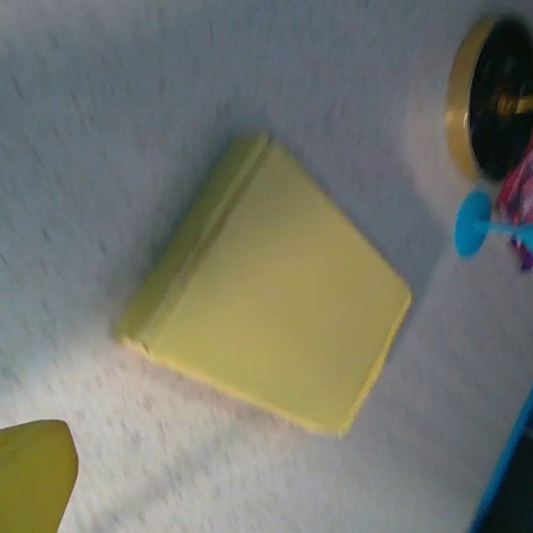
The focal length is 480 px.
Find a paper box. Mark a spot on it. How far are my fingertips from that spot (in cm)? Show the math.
Where the fingertips would meet: at (313, 452), depth: about 9.3 cm
Paper box: at (271, 294), depth: about 29.1 cm
Ahead = object depth - fingertip depth = 29.1 - 9.3 = 19.8 cm
Right of the fingertips: about -2.2 cm
Down from the fingertips: about -2.2 cm
Straight-line distance = sqrt(ahead^2 + right^2 + down^2) = sqrt(19.8^2 + (-2.2)^2 + (-2.2)^2) = 20.0 cm
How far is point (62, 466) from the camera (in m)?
0.090
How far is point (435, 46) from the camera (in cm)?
40.1
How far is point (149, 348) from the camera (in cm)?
24.4
